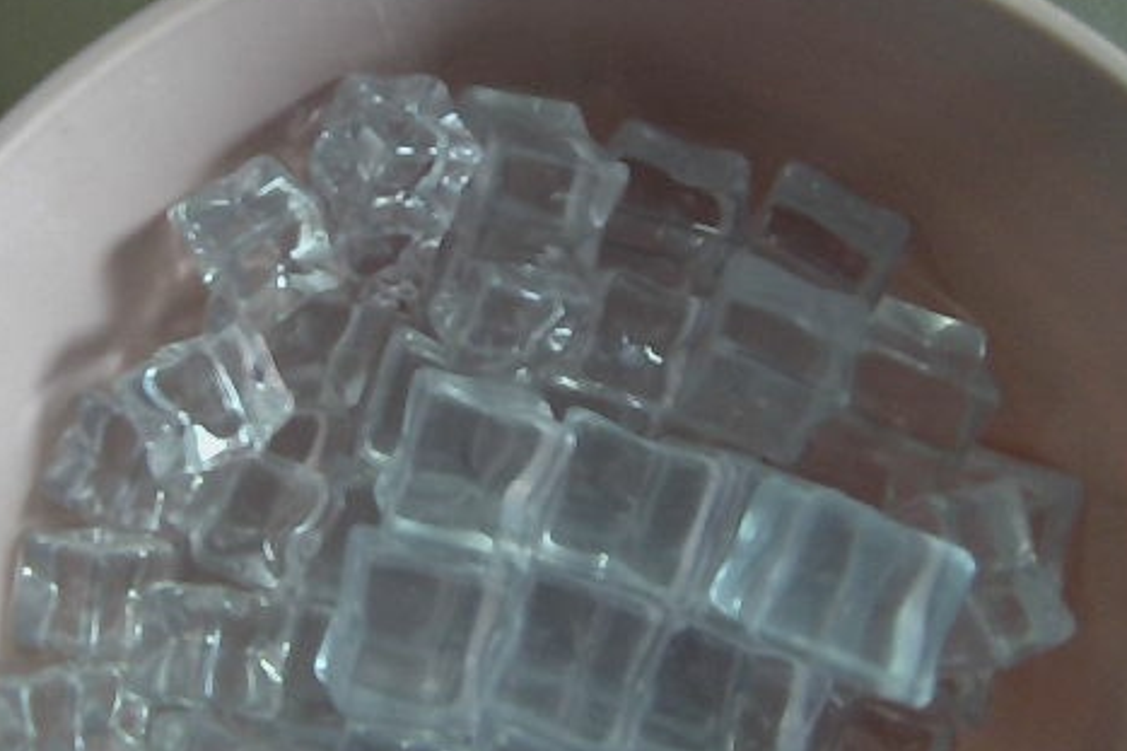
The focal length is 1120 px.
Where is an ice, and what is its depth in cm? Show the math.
Pixel: (831, 580)
Endpoints: (734, 541), (946, 634)
Size in pixels = sqrt((946 - 734)^2 + (634 - 541)^2) = 232 px
Actual size: about 2.9 cm
Distance = focal length * actual size / size in pixels = 1120 * 2.9 / 232 = 14.0 cm
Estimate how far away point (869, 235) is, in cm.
18.0
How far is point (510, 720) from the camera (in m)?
0.17
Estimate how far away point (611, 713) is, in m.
0.17
